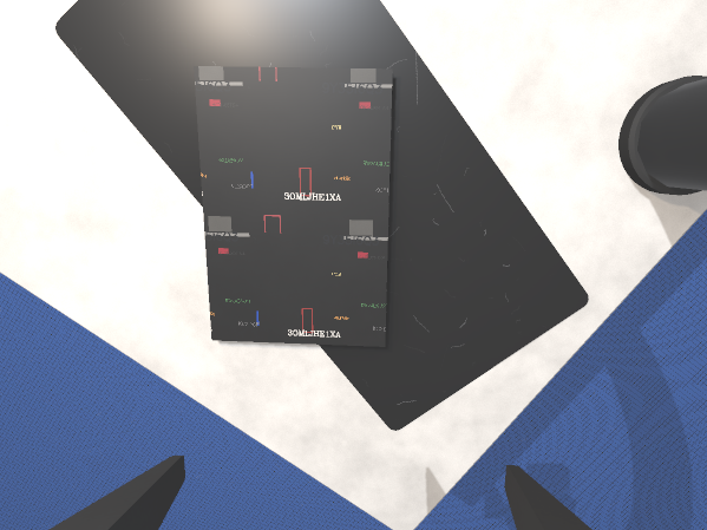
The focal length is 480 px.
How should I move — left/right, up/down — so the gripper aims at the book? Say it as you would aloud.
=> Left seven centimetres; up six centimetres.
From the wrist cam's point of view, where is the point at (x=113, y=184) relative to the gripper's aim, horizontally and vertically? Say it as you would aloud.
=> Left twenty-three centimetres; up seven centimetres.
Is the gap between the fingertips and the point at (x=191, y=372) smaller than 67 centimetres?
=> Yes.
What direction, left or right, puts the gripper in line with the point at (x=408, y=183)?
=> Right.
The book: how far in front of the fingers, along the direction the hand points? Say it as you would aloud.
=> Thirty centimetres.
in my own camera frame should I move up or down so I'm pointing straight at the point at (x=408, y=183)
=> Up.
